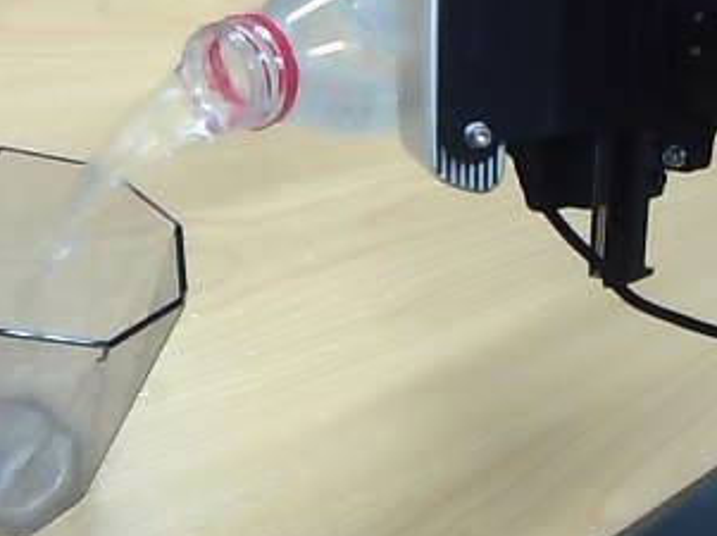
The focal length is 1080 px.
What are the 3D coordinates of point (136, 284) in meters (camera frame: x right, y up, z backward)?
(-0.067, -0.005, -0.327)

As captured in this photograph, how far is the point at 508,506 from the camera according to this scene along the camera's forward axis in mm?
436

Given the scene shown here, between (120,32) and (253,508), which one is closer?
(253,508)

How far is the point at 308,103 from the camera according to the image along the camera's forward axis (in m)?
0.323

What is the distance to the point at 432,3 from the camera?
28.9 centimetres

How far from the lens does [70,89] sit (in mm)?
534

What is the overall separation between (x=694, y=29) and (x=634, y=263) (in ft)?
0.276

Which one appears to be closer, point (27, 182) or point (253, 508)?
point (27, 182)

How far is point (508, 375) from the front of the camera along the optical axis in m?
0.497

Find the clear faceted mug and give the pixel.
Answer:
(5, 339)

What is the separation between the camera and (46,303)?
343mm

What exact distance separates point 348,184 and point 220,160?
2.74 inches

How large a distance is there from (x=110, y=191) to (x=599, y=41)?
15.2cm

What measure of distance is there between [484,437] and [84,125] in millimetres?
239

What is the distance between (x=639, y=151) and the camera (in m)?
0.333

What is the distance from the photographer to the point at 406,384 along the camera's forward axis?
46.6 centimetres

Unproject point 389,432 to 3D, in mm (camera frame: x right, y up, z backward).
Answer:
(13, -67, -442)

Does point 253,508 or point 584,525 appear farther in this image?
point 584,525
